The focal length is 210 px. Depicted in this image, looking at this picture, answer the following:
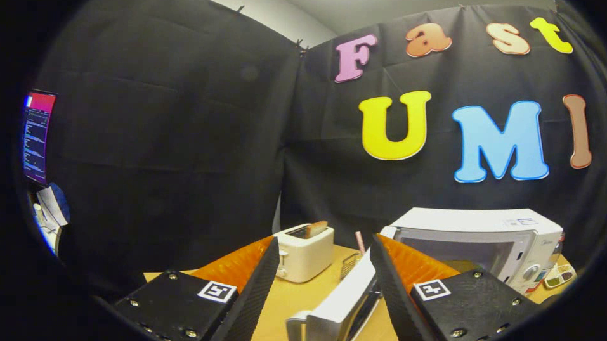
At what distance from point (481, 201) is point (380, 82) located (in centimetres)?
68.5

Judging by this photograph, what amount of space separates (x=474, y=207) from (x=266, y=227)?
94.0cm

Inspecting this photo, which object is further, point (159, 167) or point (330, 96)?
point (330, 96)

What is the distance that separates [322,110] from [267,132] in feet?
1.007

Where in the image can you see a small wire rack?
[349,265]

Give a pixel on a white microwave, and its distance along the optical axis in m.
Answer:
[489,231], 0.264 m

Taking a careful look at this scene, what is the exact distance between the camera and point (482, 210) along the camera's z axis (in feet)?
1.446

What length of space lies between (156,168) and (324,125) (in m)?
0.788

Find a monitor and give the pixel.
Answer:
(36,135)

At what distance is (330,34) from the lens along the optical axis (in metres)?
2.095

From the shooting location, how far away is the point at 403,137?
68.6 cm

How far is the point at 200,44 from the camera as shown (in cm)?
74.2

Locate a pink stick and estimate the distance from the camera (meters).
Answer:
(360,241), 0.566 meters

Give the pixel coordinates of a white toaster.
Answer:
(304, 251)

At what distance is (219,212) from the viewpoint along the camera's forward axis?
885mm

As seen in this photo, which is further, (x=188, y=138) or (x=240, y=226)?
(x=240, y=226)

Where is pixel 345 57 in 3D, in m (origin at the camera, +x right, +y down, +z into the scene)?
(0.212, -0.701, 0.952)

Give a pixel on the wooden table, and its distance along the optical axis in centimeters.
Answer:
(290,300), 42.2 centimeters

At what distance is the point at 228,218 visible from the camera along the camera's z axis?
35.96 inches

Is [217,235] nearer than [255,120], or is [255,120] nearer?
[217,235]

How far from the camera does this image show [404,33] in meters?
0.710

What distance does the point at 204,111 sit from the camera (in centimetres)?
82.1

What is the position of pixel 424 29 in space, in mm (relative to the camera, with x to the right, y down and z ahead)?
(550, -763, 632)
